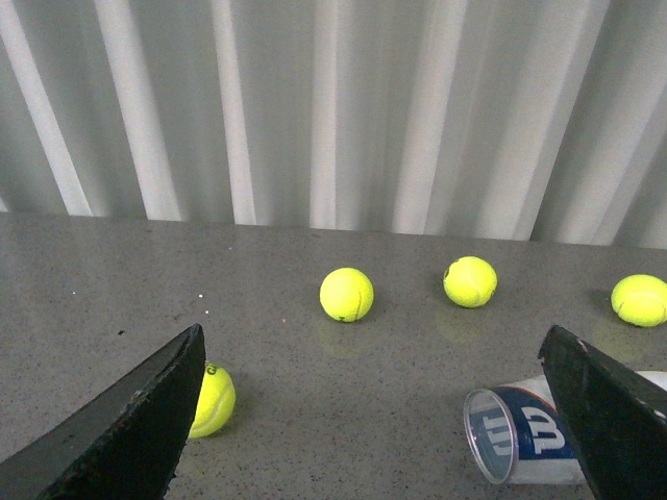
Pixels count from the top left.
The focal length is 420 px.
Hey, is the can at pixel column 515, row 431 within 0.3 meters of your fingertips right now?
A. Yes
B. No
A. Yes

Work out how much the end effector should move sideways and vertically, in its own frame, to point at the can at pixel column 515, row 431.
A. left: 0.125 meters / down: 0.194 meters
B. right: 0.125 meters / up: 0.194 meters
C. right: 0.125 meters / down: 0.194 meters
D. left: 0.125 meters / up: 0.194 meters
C. right: 0.125 meters / down: 0.194 meters

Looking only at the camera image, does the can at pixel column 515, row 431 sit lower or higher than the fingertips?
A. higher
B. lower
B. lower

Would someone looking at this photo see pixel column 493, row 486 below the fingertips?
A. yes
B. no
A. yes

